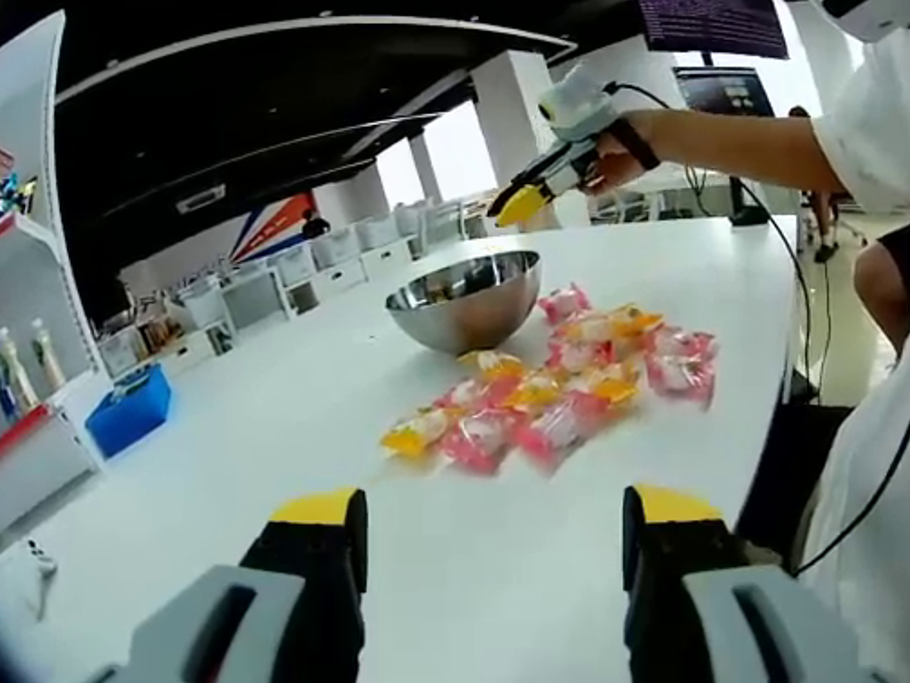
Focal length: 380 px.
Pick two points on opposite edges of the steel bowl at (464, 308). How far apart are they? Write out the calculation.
Actual size ≈ 15.9 cm
Edges: (394, 318), (536, 293)
Apparent size = √((536 - 394)² + (318 - 293)²) = 144 px
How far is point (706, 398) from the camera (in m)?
0.253
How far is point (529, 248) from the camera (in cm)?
101.0
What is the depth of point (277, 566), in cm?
5.7
